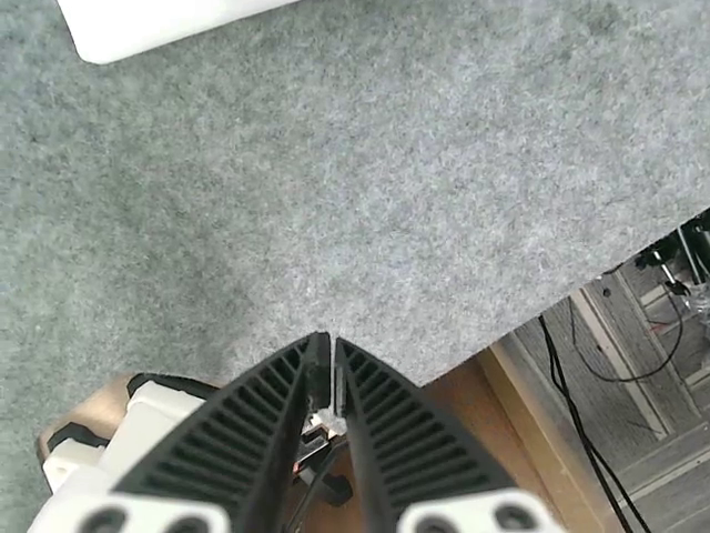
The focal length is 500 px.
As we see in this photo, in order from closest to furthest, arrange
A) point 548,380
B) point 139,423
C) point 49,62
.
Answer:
point 49,62 < point 139,423 < point 548,380

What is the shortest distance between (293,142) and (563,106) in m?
0.118

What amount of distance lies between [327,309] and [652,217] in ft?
0.528

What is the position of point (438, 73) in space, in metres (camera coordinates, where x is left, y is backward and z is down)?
(-0.031, -0.210, -0.081)

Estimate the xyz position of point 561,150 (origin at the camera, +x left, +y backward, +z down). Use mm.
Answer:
(-88, -225, -52)

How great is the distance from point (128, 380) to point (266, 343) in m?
0.071

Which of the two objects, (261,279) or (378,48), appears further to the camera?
(261,279)

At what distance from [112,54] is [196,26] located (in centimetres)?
3.3

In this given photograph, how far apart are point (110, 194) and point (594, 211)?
219mm

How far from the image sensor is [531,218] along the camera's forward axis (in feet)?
0.771

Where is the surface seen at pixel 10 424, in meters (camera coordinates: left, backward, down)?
(0.181, -0.253, 0.080)

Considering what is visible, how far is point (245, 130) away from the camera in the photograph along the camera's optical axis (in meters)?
0.212

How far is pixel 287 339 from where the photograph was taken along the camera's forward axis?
0.246 metres

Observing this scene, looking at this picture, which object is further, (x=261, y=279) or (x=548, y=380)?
(x=548, y=380)

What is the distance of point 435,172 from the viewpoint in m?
0.224

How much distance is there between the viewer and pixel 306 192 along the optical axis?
22.3 centimetres

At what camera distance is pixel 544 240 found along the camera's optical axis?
0.239 metres

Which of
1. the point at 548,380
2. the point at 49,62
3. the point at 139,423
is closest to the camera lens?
the point at 49,62

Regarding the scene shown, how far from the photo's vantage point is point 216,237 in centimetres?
22.7

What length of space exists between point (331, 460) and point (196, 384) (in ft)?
0.268

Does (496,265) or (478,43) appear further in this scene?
(496,265)

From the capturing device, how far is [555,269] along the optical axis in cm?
24.5

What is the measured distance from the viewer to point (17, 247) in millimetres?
223
